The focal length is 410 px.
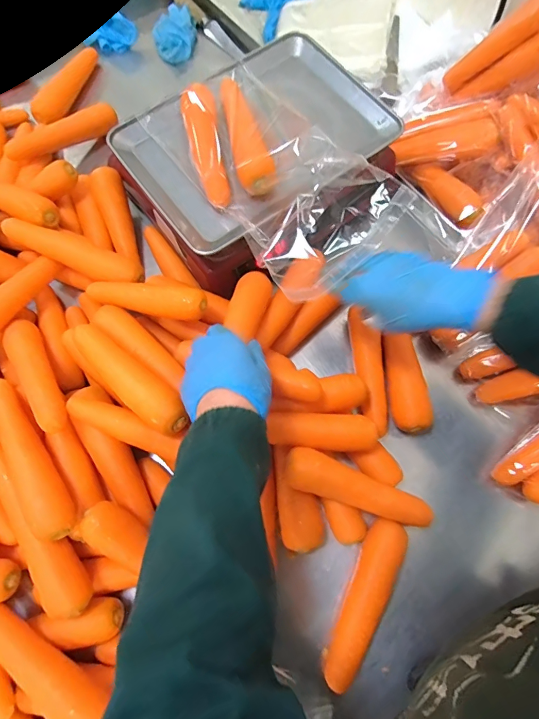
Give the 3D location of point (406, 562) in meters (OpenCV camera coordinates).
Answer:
(0.154, 0.227, 0.457)

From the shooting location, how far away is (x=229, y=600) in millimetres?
252

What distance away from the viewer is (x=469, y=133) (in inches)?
22.63

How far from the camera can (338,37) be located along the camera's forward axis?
741 mm

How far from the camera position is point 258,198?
51.6 centimetres

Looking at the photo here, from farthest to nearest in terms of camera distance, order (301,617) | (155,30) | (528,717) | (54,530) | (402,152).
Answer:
(155,30) → (402,152) → (301,617) → (54,530) → (528,717)

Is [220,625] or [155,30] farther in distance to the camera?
[155,30]

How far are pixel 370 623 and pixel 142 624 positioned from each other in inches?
10.55

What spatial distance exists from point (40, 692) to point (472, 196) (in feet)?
2.435

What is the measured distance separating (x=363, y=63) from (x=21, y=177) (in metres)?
0.584

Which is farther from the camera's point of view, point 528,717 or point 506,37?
point 506,37

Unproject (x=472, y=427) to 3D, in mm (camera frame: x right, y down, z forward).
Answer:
(258, 86, 516)

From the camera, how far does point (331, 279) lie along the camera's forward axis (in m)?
0.431

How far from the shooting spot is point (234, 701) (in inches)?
8.50

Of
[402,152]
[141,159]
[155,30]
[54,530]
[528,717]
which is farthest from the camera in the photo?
[155,30]

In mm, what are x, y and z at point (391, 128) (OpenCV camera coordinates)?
(161, -304, 538)

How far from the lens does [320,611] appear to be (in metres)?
0.448

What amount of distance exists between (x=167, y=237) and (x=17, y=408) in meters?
0.298

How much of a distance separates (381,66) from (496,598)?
0.784 meters

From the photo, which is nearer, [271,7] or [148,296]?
[148,296]

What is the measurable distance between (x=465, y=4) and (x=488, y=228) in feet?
1.412

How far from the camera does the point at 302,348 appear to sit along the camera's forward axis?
0.552 m

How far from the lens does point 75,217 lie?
60.8 cm
